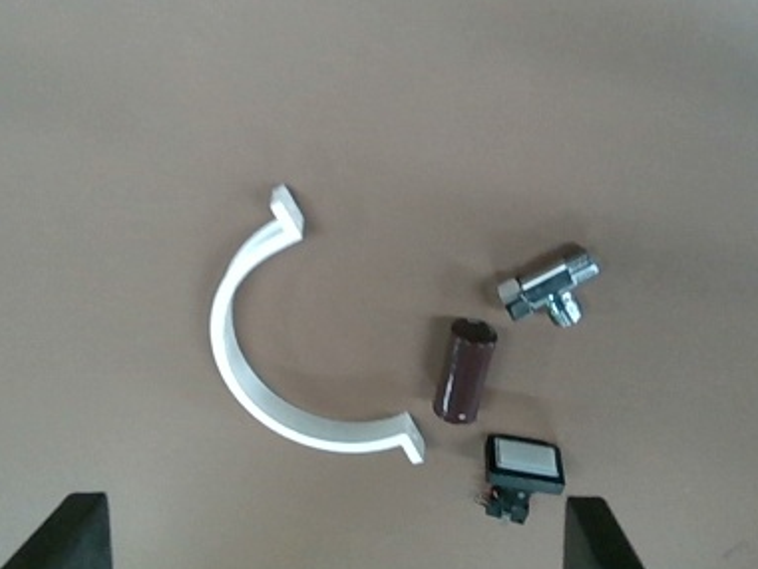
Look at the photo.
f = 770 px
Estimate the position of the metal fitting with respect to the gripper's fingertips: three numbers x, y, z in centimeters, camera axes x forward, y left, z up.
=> 28.7, -10.7, 4.1
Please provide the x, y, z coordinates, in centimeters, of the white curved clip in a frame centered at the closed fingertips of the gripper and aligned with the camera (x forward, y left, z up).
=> 33.5, 6.8, -3.7
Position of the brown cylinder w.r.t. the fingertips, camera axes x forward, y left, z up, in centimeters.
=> 30.5, -5.9, -1.2
